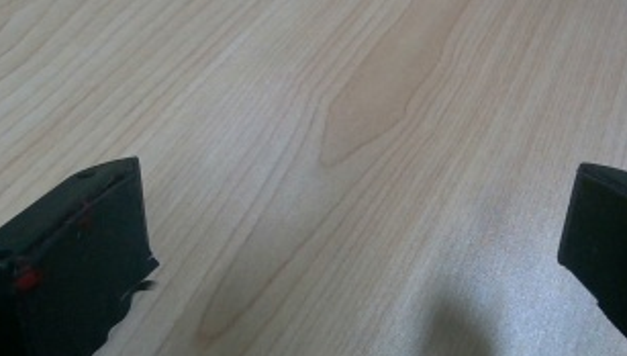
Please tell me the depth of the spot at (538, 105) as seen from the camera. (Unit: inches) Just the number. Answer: 6.0
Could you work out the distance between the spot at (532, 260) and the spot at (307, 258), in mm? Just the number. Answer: 62
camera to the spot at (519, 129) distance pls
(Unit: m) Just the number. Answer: 0.147
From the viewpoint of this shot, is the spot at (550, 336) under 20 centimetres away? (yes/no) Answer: Yes
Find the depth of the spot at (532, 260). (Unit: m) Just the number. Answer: 0.124
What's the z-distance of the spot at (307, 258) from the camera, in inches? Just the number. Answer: 4.8
